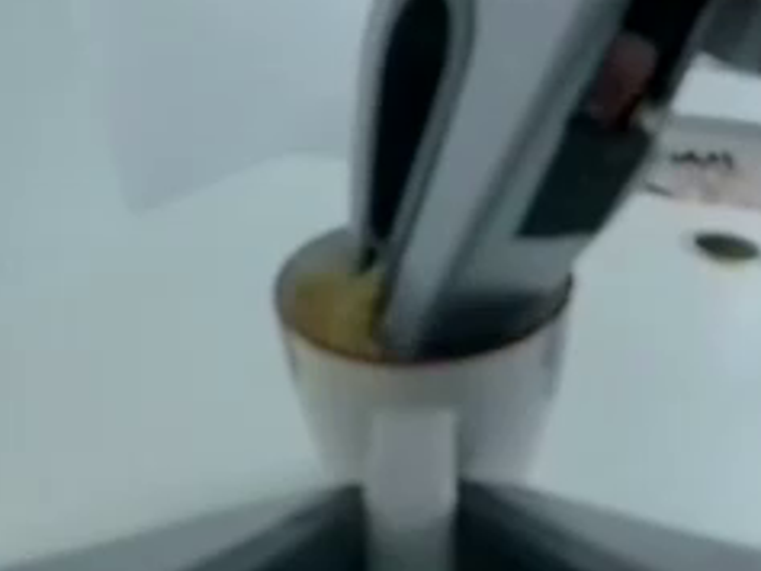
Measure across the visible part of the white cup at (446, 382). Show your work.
Actual size ≈ 5.9 cm
Opposite edges: (287, 341), (548, 409)
Size in the image = √((548 − 287)² + (409 − 341)²) = 270 px
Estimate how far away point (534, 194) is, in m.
0.09
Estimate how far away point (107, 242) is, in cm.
40.2
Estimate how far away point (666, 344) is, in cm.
21.7
